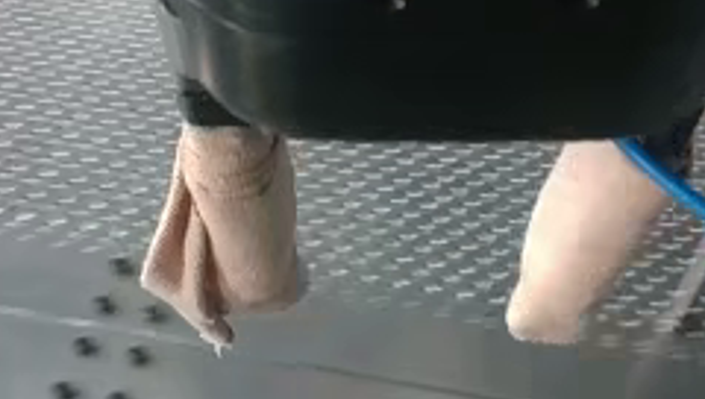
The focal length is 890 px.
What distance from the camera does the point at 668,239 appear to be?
1.964ft

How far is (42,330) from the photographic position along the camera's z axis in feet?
1.682

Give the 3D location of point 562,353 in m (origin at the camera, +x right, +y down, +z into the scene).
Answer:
(0.125, 0.092, 0.525)

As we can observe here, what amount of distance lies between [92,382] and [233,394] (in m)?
0.077

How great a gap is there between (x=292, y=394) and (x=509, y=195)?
22.0 centimetres

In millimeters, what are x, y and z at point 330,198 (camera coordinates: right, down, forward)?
(-15, -1, 604)

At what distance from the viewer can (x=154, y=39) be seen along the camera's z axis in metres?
0.716

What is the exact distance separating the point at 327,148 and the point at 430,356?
0.188 meters

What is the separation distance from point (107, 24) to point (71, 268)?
25.6 centimetres

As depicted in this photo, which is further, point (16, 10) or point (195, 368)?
point (16, 10)

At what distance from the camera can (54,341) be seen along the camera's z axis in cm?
50.7

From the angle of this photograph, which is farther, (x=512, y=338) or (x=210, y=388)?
(x=512, y=338)

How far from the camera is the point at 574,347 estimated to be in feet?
1.736

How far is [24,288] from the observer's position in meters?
0.532

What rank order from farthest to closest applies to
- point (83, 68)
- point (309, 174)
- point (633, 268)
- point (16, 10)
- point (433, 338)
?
1. point (16, 10)
2. point (83, 68)
3. point (309, 174)
4. point (633, 268)
5. point (433, 338)

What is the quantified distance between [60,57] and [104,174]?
0.452ft

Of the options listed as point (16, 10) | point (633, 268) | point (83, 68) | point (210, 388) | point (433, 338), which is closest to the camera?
point (210, 388)

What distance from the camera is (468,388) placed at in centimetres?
50.3

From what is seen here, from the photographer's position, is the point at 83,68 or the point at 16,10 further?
the point at 16,10

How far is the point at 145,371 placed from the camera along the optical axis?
0.497 m

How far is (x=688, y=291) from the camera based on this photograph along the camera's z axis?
52.8cm

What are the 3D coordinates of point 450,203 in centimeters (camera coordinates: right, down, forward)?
(6.7, 0.3, 60.9)

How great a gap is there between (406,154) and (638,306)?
0.632 feet
